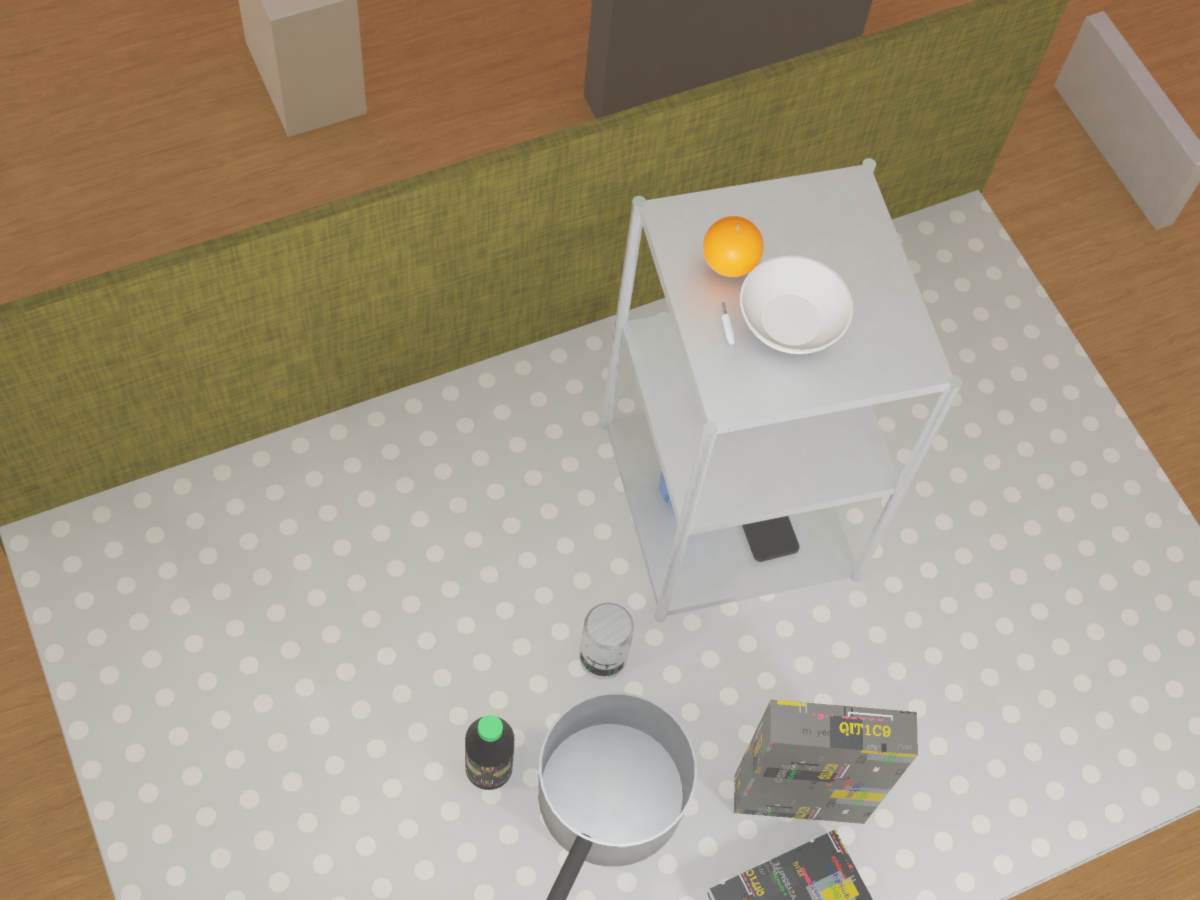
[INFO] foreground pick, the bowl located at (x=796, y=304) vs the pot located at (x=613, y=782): The bowl.
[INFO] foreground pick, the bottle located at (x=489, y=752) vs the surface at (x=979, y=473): The bottle located at (x=489, y=752).
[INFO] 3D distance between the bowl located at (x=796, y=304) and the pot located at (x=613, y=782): 0.70 m.
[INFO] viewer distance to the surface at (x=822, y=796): 2.11 m.
